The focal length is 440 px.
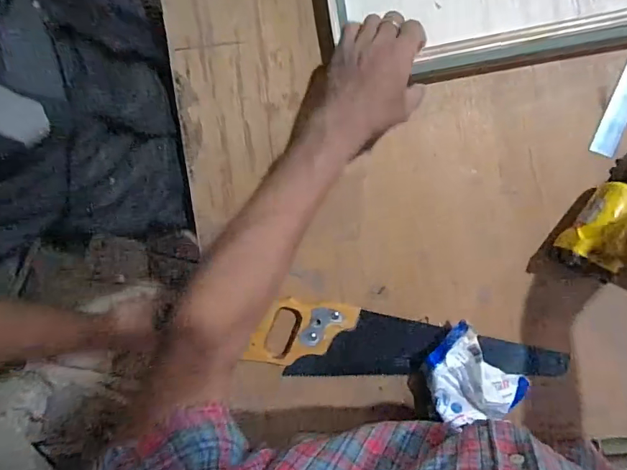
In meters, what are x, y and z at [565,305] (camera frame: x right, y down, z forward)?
(0.311, 0.086, 0.529)

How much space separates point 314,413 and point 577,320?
0.360m

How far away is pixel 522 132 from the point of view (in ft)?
1.694

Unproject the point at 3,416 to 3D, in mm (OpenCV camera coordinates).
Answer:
(-313, 184, 464)

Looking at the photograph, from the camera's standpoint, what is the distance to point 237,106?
54.2cm

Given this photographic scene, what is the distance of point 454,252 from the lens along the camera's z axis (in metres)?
0.547

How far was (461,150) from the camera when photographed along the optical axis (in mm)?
526

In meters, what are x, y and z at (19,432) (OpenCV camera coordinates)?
(-0.310, 0.209, 0.483)

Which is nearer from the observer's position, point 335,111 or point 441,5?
point 335,111

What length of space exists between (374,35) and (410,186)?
7.29 inches

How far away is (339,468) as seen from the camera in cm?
33.4

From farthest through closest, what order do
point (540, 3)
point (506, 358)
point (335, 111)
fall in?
1. point (506, 358)
2. point (540, 3)
3. point (335, 111)

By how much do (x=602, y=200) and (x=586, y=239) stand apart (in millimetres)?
52

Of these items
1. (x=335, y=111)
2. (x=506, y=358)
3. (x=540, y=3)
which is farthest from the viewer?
(x=506, y=358)

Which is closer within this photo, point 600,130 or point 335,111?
point 335,111

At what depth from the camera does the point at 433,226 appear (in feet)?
1.792

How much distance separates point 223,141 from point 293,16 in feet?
0.555

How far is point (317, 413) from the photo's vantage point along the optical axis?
604mm

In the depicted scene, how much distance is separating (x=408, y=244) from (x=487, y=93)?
203mm

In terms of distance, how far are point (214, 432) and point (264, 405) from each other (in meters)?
0.336

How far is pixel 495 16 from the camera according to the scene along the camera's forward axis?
19.28 inches

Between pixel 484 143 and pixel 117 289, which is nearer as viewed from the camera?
pixel 484 143

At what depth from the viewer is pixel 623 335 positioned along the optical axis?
52.8cm
